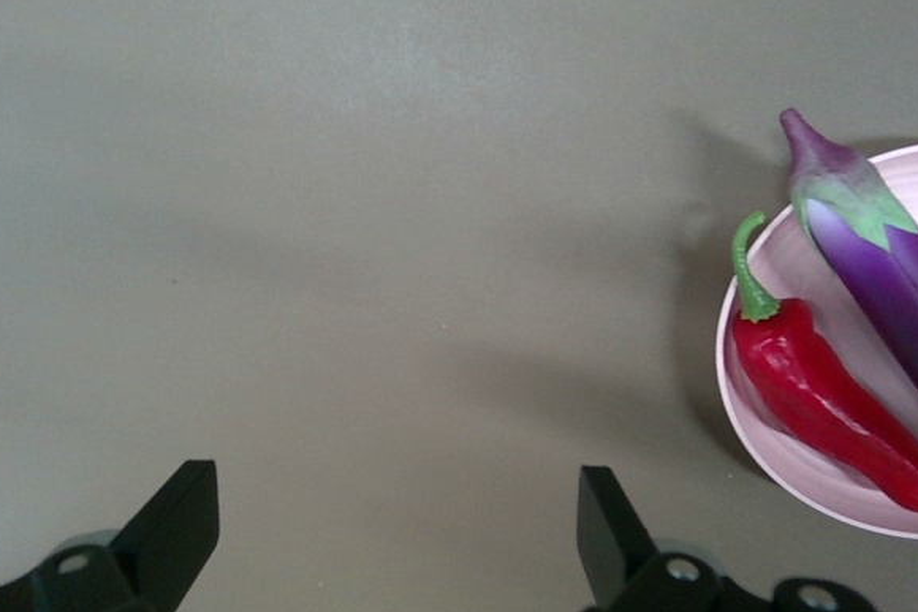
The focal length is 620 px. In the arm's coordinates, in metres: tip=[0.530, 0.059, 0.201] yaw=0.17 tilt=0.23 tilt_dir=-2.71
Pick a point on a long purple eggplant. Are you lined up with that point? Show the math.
Long purple eggplant: at (866, 234)
Going straight down, the gripper lands at: (495, 323)
Error right in the picture ≈ 0.166 m
Error up in the picture ≈ 0.059 m
Picture right, in the arm's axes = (cos(yaw), sin(yaw)) = (cos(0.17), sin(0.17)) = (0.986, 0.169)
Picture up, in the arm's axes = (-sin(yaw), cos(yaw)) = (-0.169, 0.986)
Move = error right × picture right + error up × picture up = 0.166 × (0.986, 0.169) + 0.059 × (-0.169, 0.986) = (0.154, 0.086) m
Goal = tip + move = (0.530, 0.059) + (0.154, 0.086) = (0.684, 0.145) m
Length of the move = √(0.154² + 0.086²) = 0.176 m
Lined up (within 0.02 m)? 0.176 ≥ 0.02, so no
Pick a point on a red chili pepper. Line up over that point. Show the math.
Red chili pepper: at (803, 381)
Going straight down, the gripper lands at: (495, 323)
Error right in the picture ≈ 0.154 m
Error up in the picture ≈ -0.014 m
Picture right, in the arm's axes = (cos(yaw), sin(yaw)) = (cos(0.17), sin(0.17)) = (0.986, 0.169)
Picture up, in the arm's axes = (-sin(yaw), cos(yaw)) = (-0.169, 0.986)
Move = error right × picture right + error up × picture up = 0.154 × (0.986, 0.169) + (-0.014) × (-0.169, 0.986) = (0.154, 0.012) m
Goal = tip + move = (0.530, 0.059) + (0.154, 0.012) = (0.684, 0.071) m
Length of the move = √(0.154² + 0.012²) = 0.154 m
Lined up to begin with (within 0.02 m)? 0.154 ≥ 0.02, so no
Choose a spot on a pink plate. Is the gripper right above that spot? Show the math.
Pink plate: at (785, 261)
Going straight down, the gripper lands at: (495, 323)
Error right in the picture ≈ 0.153 m
Error up in the picture ≈ 0.040 m
Picture right, in the arm's axes = (cos(yaw), sin(yaw)) = (cos(0.17), sin(0.17)) = (0.986, 0.169)
Picture up, in the arm's axes = (-sin(yaw), cos(yaw)) = (-0.169, 0.986)
Move = error right × picture right + error up × picture up = 0.153 × (0.986, 0.169) + 0.040 × (-0.169, 0.986) = (0.144, 0.065) m
Goal = tip + move = (0.530, 0.059) + (0.144, 0.065) = (0.674, 0.124) m
Length of the move = √(0.144² + 0.065²) = 0.158 m
Lined up (within 0.02 m)? 0.158 ≥ 0.02, so no
